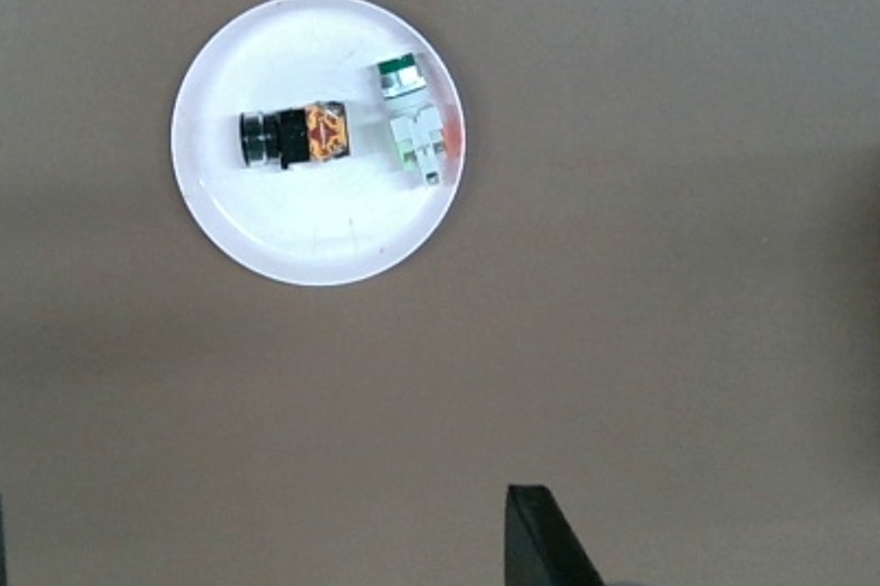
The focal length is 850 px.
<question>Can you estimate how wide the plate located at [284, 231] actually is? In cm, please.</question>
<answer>18.7 cm</answer>
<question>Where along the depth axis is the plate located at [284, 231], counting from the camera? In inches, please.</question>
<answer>22.0 in</answer>
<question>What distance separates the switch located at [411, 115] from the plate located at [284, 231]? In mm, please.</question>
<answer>116 mm</answer>
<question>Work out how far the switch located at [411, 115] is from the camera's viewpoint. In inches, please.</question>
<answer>20.3 in</answer>
